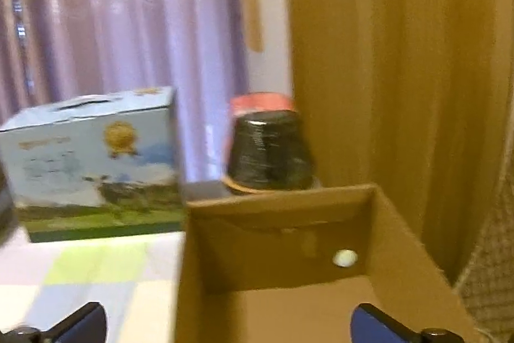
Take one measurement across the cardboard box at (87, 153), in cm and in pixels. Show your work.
Physical span ≈ 21.9 cm
Edge pixels: (82, 97), (95, 236)
Span in pixels = √((95 − 82)² + (236 − 97)²) = 140 px
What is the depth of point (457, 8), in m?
0.636
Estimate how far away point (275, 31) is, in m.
0.787
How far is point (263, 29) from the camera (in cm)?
94.6
